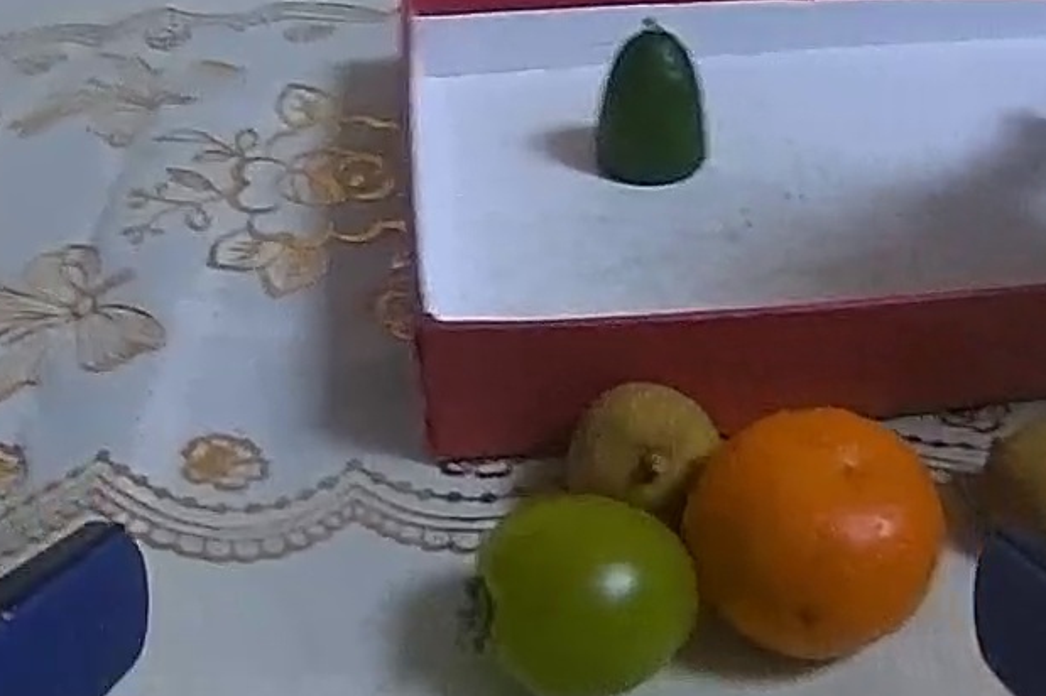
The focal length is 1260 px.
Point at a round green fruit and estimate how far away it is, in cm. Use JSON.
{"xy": [592, 593], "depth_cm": 18.7}
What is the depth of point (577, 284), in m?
0.300
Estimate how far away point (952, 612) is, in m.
0.211
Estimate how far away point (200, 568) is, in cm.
22.2
